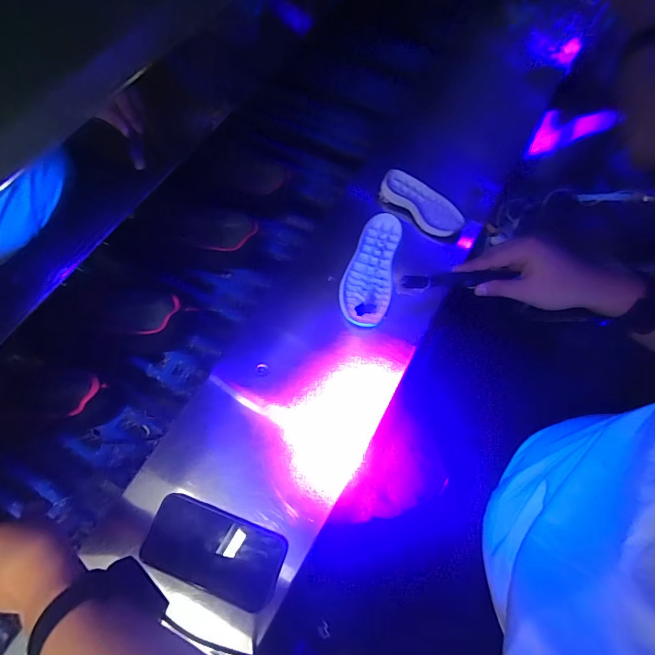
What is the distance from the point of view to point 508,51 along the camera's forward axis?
99.1 centimetres

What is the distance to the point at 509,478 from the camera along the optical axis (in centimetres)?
47.0

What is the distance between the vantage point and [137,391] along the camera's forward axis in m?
0.58

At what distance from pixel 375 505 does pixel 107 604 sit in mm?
950

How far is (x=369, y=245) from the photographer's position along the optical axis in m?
0.63

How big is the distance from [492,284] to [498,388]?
2.232 ft

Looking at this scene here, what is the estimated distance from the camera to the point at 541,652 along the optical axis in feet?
0.76

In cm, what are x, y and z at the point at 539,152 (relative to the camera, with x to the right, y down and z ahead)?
(54.1, -44.7, 96.7)

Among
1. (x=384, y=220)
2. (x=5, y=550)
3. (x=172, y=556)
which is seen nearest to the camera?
(x=5, y=550)

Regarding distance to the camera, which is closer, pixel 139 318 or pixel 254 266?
pixel 139 318

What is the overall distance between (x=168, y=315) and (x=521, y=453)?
519 millimetres

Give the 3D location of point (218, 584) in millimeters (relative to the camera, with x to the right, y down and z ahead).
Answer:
(-127, 297, 438)

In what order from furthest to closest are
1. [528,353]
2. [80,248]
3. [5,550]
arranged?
1. [528,353]
2. [80,248]
3. [5,550]

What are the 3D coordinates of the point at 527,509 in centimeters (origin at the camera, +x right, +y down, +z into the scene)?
(21.6, 19.6, 40.9)

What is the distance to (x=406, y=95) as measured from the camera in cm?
100.7

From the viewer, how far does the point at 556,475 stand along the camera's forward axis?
1.302 feet

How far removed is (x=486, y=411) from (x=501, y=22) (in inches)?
38.84

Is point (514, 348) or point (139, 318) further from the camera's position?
point (514, 348)

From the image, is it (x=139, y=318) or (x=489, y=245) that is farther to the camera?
(x=489, y=245)

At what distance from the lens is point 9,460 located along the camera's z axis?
1.802 feet

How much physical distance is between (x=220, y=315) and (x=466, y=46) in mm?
953

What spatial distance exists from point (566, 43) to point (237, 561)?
1172 mm

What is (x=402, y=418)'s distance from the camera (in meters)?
1.21
